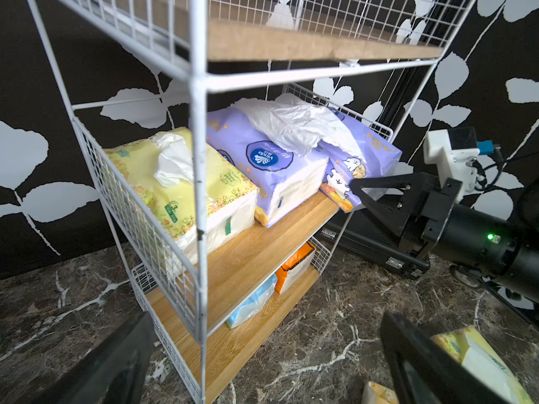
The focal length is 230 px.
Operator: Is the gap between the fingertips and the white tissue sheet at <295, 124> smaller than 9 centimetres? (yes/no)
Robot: No.
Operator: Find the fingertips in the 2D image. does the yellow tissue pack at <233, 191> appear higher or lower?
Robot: Higher.
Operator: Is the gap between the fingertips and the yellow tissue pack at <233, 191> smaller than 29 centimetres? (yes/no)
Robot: Yes.
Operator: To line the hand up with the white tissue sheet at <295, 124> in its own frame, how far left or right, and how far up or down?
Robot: Right by 2.5 centimetres, up by 4.6 centimetres.
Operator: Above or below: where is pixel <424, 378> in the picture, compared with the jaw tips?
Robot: Below.
